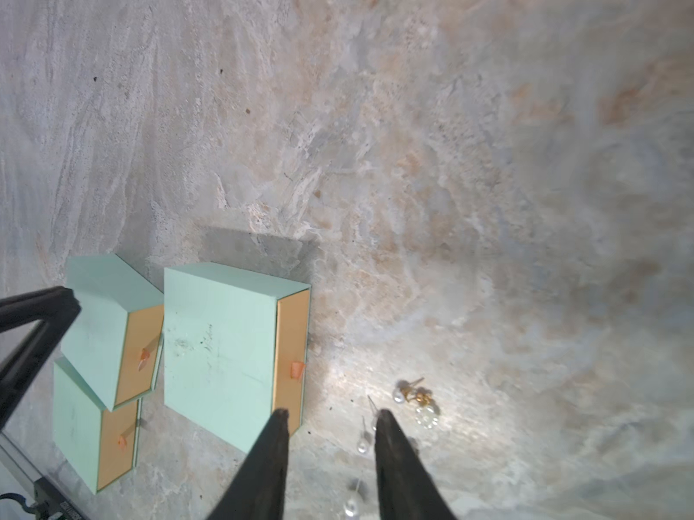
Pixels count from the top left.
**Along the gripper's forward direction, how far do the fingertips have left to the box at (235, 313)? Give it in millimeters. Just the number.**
72

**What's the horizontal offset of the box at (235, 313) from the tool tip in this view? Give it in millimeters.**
left 57

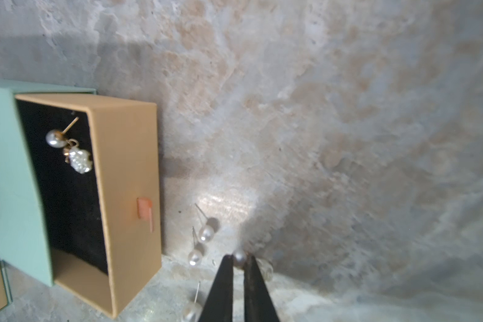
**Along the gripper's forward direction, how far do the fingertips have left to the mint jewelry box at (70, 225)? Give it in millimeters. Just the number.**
22

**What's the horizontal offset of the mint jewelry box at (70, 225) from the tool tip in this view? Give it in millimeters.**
left 95

